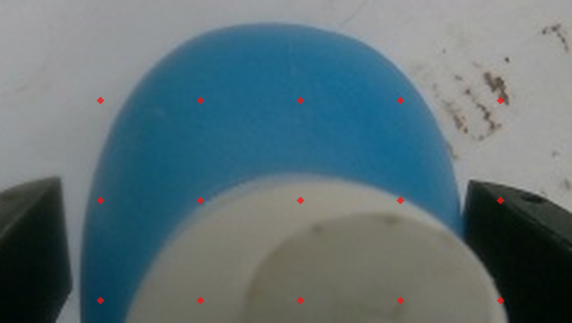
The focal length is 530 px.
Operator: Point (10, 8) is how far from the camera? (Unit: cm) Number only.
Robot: 20.9
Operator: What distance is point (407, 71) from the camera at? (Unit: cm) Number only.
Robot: 23.5
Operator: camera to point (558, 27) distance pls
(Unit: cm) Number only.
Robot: 24.4
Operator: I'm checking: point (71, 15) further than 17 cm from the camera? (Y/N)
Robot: Y
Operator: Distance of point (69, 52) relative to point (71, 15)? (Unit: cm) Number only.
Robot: 1.5
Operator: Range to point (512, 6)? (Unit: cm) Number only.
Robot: 24.1
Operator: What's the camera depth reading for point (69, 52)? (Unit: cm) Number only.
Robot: 21.4
